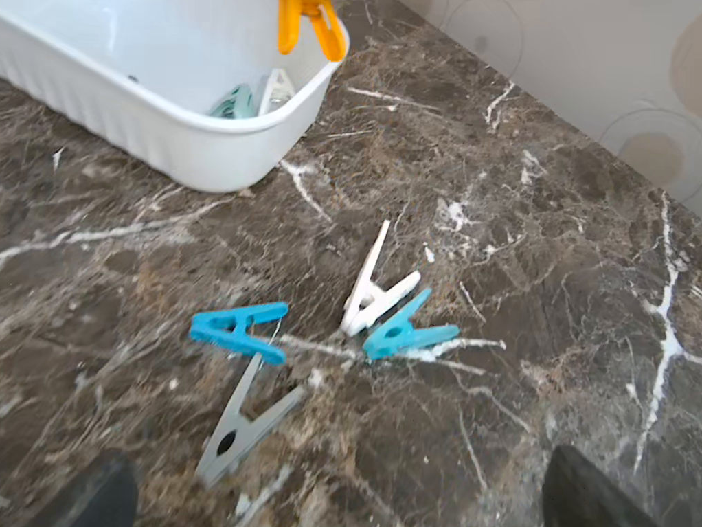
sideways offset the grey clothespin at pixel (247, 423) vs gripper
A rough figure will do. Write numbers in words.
Four centimetres left.
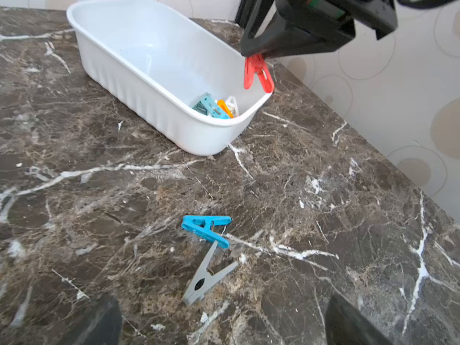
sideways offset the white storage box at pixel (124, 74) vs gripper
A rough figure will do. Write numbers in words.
Ten centimetres left.
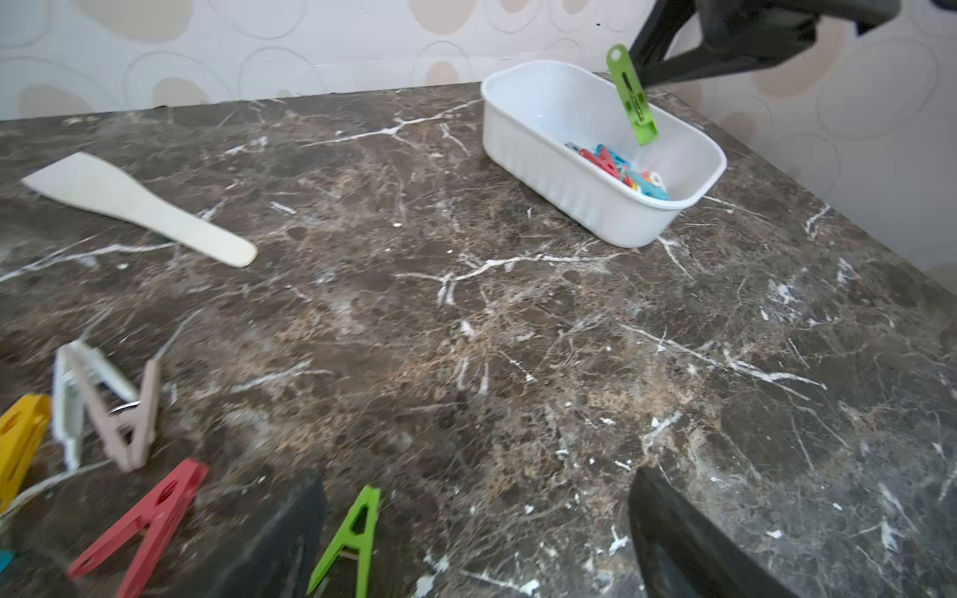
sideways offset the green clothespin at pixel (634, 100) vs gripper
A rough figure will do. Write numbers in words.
Ten centimetres right.
